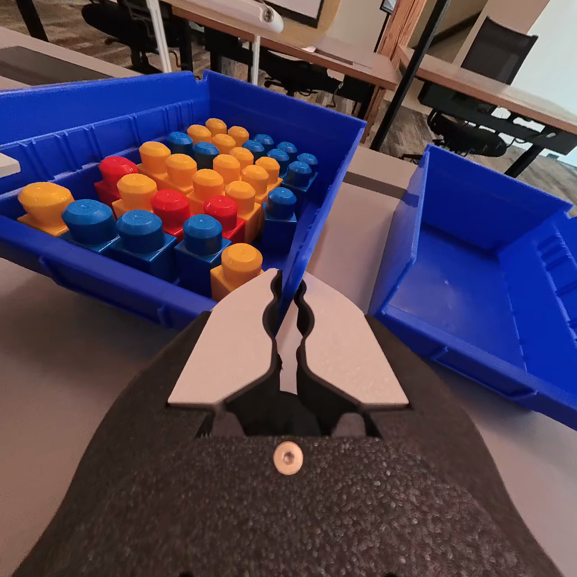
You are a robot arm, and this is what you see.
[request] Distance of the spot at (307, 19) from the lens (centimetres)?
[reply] The spot at (307, 19) appears at a camera distance of 29 cm.
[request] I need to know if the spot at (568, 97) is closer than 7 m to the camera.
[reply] Yes
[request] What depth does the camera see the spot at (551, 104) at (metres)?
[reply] From the viewpoint of this photo, the spot at (551, 104) is 1.62 m away.
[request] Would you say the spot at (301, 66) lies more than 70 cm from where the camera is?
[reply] Yes
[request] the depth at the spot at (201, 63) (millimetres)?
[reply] The estimated depth of the spot at (201, 63) from the camera is 2840 mm.
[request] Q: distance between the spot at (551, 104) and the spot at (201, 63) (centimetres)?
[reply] The distance of the spot at (551, 104) from the spot at (201, 63) is about 334 cm.
